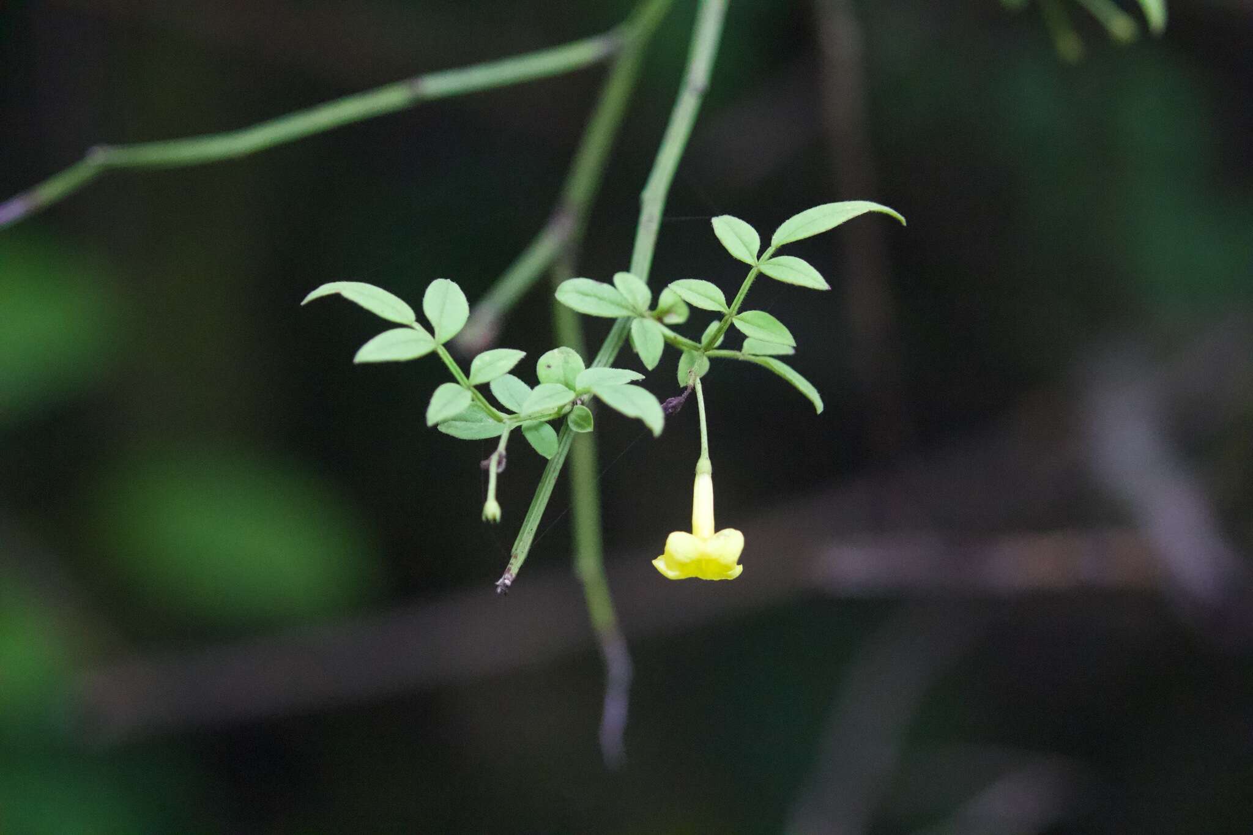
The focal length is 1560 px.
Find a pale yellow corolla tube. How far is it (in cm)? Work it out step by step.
Location: (702, 540)
Endpoints: (699, 577), (708, 461)
Apparent span = √((708 − 699)² + (577 − 461)²) = 116 px
True span ≈ 1.7 cm
Depth = focal length × true span ÷ apparent span = 1560 × 1.7 ÷ 116 = 22.9 cm
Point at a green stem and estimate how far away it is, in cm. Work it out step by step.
Location: (737, 302)
Endpoints: (706, 352), (771, 247)
Apparent span = √((771 − 706)² + (352 − 247)²) = 123 px
True span ≈ 1.9 cm
Depth = focal length × true span ÷ apparent span = 1560 × 1.9 ÷ 123 = 24.1 cm
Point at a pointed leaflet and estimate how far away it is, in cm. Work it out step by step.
Location: (825, 219)
Endpoints: (771, 238), (894, 210)
Apparent span = √((894 − 771)² + (238 − 210)²) = 126 px
True span ≈ 2.0 cm
Depth = focal length × true span ÷ apparent span = 1560 × 2.0 ÷ 126 = 24.8 cm
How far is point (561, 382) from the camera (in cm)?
23.9
